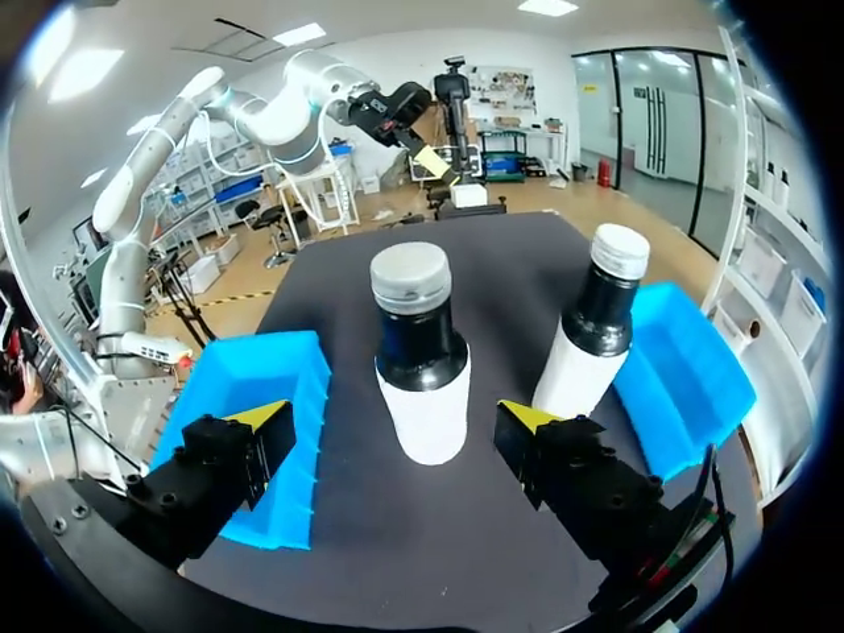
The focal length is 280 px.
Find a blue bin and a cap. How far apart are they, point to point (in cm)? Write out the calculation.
Blue bin: pixel (247, 372), depth ≈ 32.7 cm
Cap: pixel (409, 273), depth ≈ 12.8 cm
Difference in the image plane ≈ 24.0 cm
Depth difference = 32.7 - 12.8 = 19.9 cm
Distance = √(difference in the image plane² + depth difference²) = √(24.0² + 19.9²) = 31.2 cm
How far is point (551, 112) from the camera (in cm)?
328.2
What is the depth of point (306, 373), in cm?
25.9
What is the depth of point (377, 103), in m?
0.322
